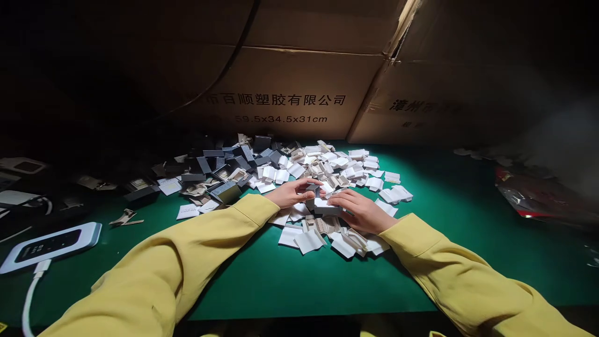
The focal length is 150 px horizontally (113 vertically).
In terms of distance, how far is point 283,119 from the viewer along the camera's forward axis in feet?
1.526

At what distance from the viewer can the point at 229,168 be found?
15.28 inches

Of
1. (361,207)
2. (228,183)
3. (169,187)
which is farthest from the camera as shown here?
(169,187)

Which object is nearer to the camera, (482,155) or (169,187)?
(169,187)

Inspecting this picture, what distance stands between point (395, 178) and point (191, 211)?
0.524 metres

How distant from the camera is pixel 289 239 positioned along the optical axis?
0.936 feet

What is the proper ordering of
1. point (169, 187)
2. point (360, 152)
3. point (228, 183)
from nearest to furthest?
point (228, 183) < point (169, 187) < point (360, 152)

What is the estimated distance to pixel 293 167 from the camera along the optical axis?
1.375 feet

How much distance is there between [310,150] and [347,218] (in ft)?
0.845

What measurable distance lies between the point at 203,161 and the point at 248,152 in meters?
0.103

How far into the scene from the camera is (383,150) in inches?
22.09

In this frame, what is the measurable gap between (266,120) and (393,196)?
0.450 m

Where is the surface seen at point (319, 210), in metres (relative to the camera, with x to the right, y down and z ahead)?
(0.042, 0.112, 0.307)

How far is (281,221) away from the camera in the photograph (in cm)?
30.3

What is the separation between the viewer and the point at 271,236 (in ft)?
0.960

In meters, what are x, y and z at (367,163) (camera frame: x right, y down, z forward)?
(0.208, -0.023, 0.456)

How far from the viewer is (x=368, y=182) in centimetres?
40.6

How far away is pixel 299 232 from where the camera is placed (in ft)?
0.971

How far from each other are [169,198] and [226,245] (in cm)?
22.6

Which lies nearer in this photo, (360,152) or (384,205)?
(384,205)

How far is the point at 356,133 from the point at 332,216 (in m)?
0.379

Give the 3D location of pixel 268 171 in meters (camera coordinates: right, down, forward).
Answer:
(-0.079, 0.006, 0.384)
